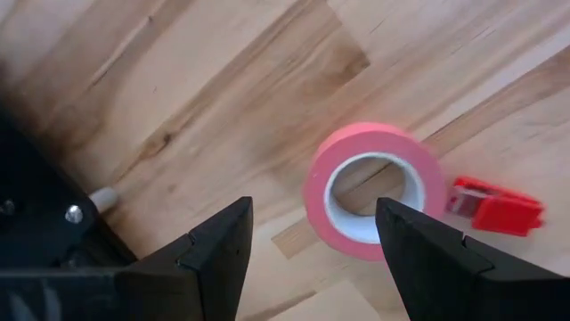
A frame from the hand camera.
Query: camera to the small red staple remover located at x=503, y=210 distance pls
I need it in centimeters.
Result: 13.4 cm
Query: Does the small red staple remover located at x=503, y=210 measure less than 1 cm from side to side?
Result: no
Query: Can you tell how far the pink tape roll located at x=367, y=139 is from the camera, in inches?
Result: 4.8 in
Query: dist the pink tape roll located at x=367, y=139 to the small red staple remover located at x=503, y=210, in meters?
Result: 0.075 m
